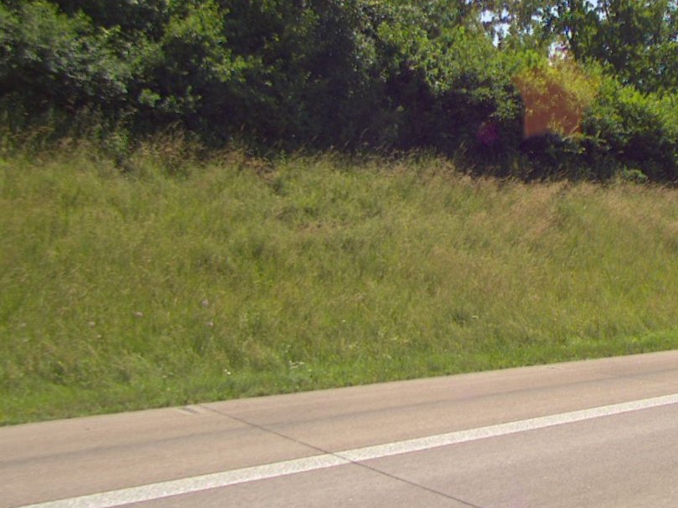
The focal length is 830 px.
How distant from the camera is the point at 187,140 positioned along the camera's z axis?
18437mm

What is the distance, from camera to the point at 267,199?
55.3 ft

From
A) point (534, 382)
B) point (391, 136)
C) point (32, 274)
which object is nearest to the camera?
point (534, 382)

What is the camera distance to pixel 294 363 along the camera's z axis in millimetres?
10496

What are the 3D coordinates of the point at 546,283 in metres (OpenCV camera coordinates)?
(4.39, 0.61, 17.18)

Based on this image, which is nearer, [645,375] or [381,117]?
[645,375]

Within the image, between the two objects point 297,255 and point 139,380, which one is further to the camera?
point 297,255

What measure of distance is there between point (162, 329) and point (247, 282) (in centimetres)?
221

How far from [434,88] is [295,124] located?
14.6ft

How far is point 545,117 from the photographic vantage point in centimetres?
2525

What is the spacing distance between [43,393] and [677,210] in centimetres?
2108

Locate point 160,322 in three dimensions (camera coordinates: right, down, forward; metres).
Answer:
(-2.47, 0.93, 12.29)

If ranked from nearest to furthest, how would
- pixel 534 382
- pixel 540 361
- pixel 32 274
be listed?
pixel 534 382 < pixel 540 361 < pixel 32 274

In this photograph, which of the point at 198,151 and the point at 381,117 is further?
the point at 381,117

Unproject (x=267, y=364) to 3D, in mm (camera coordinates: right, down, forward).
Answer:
(-950, 1466, 11682)

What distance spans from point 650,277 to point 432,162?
6.20 metres

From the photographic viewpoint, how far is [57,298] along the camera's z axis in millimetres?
11920

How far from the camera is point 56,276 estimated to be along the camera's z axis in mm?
12539

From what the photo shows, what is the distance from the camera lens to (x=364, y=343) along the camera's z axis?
1275cm

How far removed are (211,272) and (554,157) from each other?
562 inches

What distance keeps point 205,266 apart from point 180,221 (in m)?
1.64

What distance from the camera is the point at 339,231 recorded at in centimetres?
1657

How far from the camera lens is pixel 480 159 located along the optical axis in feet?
76.5
